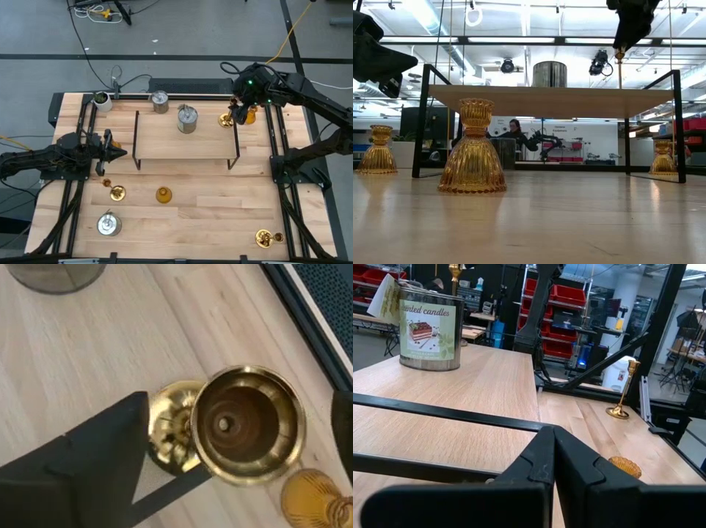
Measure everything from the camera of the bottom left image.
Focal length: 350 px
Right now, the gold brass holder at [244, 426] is 0.4 in from the gripper tips.
